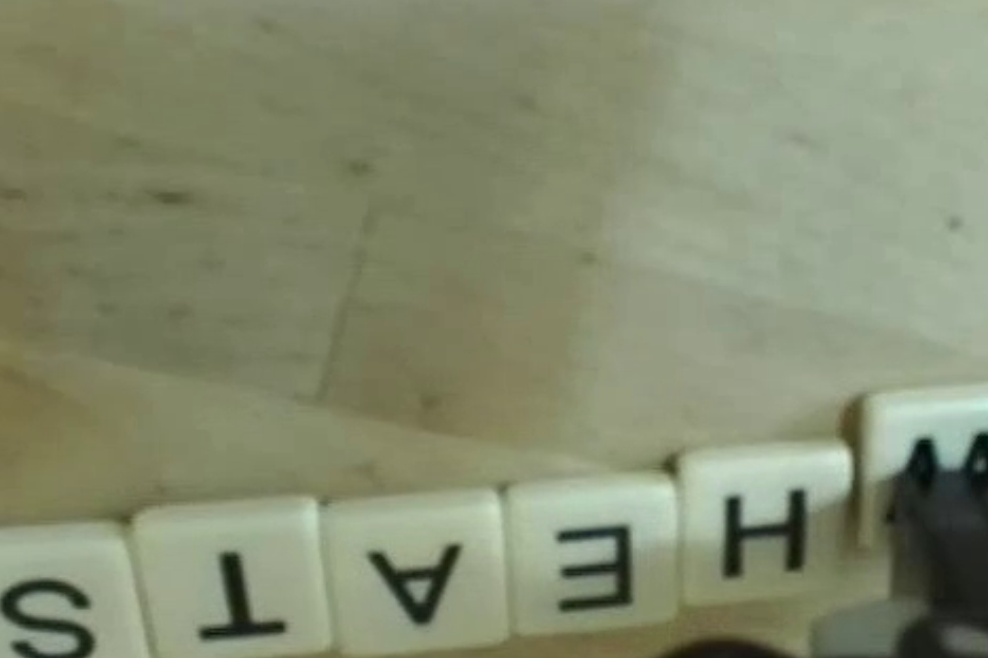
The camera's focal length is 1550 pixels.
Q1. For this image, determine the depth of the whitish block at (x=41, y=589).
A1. 15.8cm

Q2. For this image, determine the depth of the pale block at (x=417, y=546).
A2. 16.3cm

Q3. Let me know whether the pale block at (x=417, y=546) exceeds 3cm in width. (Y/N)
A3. N

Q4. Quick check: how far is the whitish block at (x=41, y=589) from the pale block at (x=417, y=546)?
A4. 3.8cm

